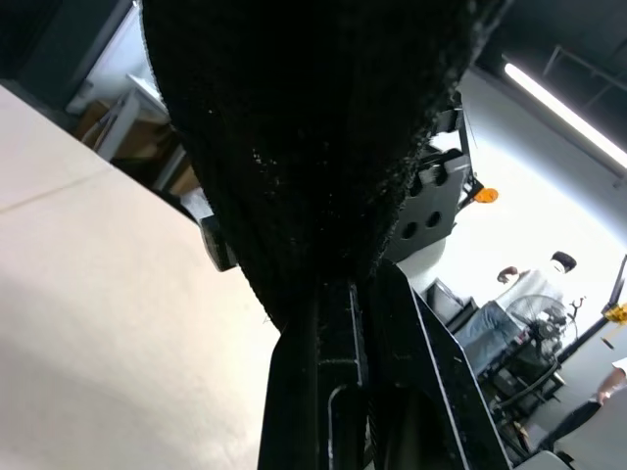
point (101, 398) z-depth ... 28 centimeters
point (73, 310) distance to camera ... 33 centimeters
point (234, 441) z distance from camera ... 33 centimeters
